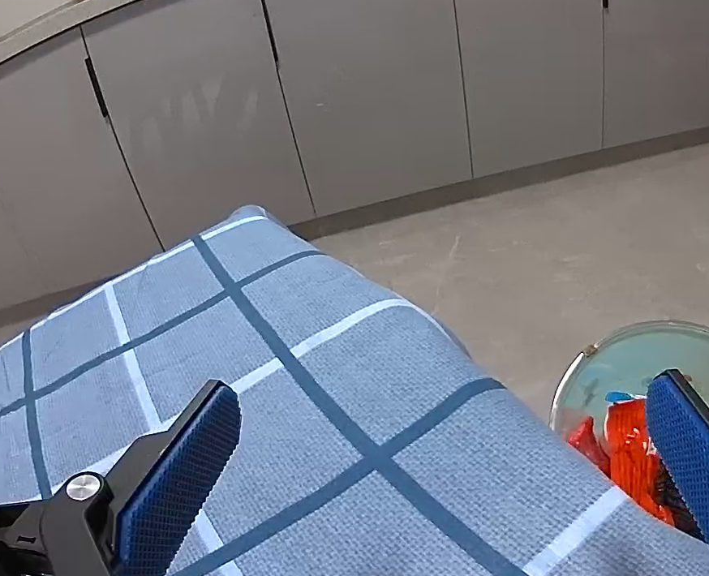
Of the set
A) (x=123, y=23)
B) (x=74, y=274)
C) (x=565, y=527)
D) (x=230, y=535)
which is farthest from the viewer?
(x=74, y=274)

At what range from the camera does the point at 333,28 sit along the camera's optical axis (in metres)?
1.00

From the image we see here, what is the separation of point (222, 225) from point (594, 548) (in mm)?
446

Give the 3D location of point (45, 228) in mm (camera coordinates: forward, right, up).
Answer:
(1180, -855, 136)

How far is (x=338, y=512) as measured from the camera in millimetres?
249

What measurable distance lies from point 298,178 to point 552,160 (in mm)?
688

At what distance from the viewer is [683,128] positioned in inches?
49.07

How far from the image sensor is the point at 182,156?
1.13m

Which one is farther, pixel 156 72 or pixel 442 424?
pixel 156 72

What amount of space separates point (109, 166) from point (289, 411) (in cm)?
105.2

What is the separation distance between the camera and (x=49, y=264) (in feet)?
4.08

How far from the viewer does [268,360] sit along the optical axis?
344 millimetres

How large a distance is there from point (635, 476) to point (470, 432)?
9.74 inches

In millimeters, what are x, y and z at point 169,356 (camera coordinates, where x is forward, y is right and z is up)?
(369, -145, -54)

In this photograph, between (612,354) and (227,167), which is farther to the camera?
(227,167)

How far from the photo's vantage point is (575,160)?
1283 mm

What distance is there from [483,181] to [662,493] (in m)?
1.04

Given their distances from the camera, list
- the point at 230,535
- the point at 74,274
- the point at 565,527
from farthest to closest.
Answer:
1. the point at 74,274
2. the point at 230,535
3. the point at 565,527

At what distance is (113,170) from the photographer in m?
1.12

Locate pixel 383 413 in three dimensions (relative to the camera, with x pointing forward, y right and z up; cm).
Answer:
(29.0, 1.6, -7.4)

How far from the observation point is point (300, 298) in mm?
388

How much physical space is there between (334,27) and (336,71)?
10.3 cm

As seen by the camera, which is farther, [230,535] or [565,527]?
[230,535]
